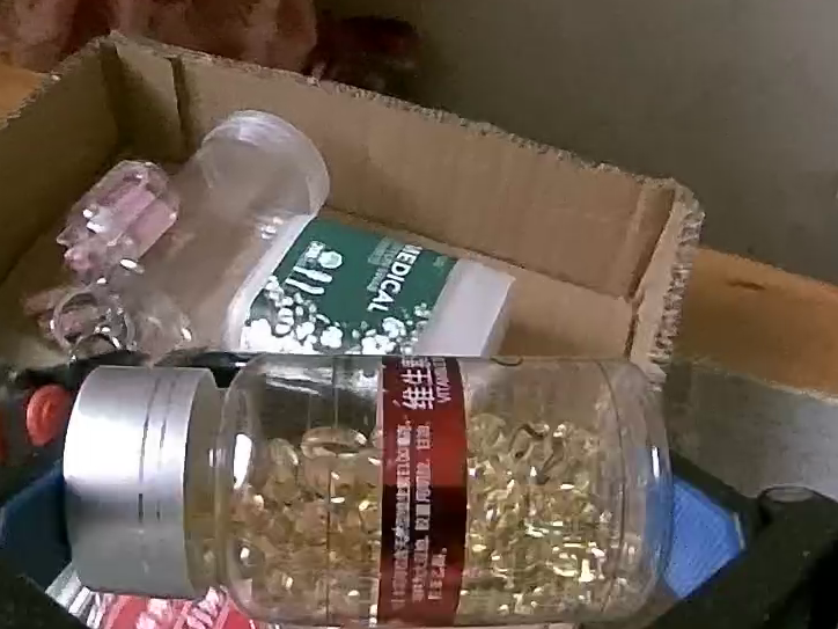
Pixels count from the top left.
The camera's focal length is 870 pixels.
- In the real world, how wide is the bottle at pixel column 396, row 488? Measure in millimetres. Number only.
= 37
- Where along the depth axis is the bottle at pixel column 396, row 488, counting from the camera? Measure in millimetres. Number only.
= 107
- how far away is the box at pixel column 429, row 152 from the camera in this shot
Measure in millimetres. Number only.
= 325
